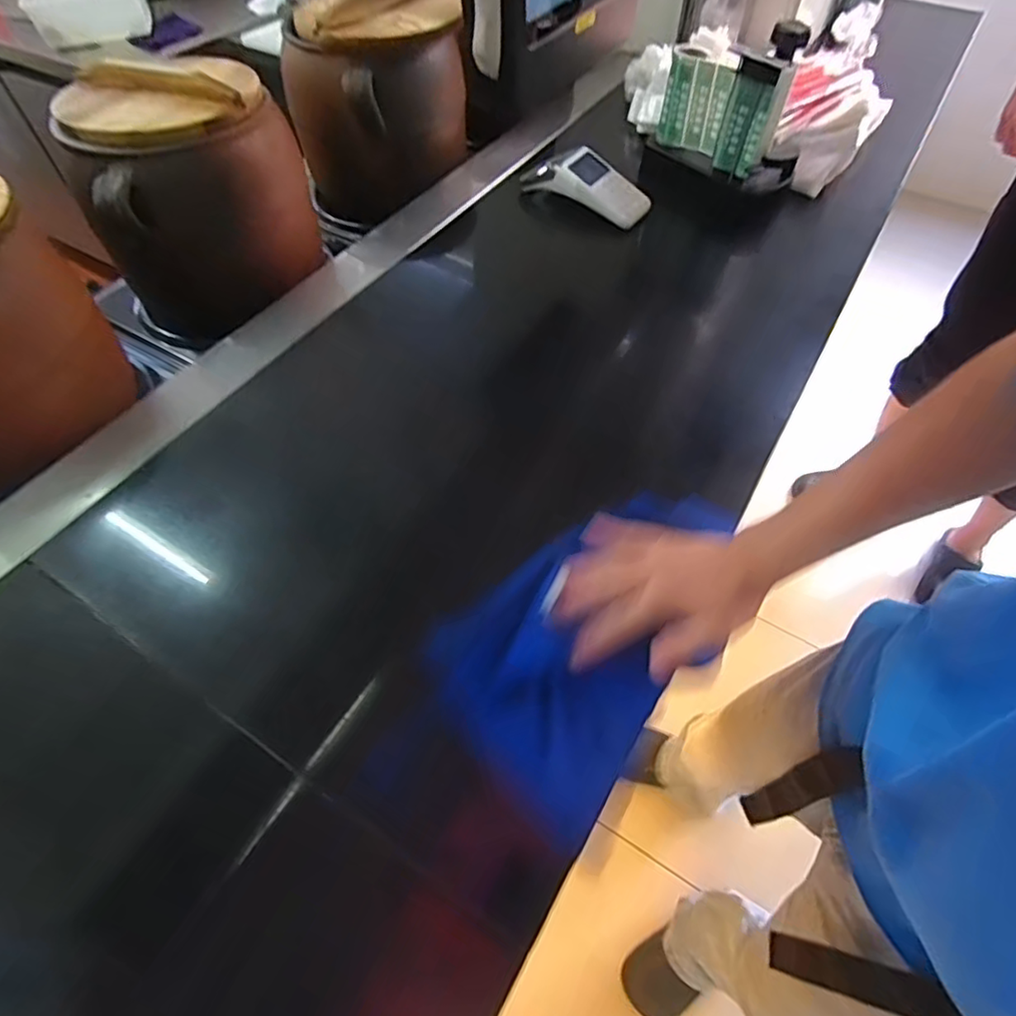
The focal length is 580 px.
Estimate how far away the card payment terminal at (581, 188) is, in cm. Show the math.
Edge pixels: (532, 169), (648, 212)
Actual span: about 16.9 cm
Apparent span = sqrt((648 - 532)^2 + (212 - 169)^2) = 124 px
Distance = focal length * actual span / apparent span = 580 * 16.9 / 124 = 79.0 cm
